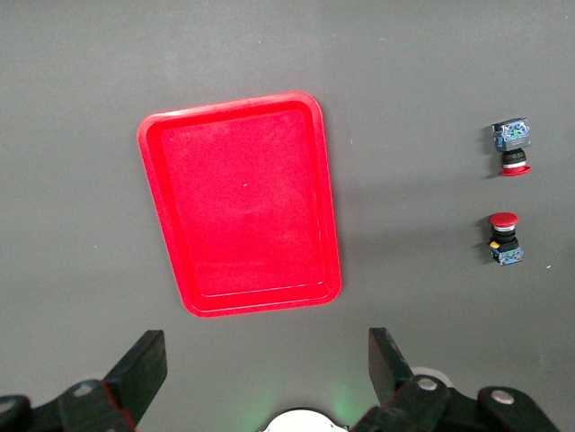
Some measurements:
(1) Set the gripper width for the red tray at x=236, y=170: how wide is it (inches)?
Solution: approximately 10.5 in
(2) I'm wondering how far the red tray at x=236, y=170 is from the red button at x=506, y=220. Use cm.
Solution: approximately 41.9 cm
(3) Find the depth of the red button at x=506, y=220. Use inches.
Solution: approximately 20.8 in
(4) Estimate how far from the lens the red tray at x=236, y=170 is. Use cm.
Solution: approximately 53.2 cm
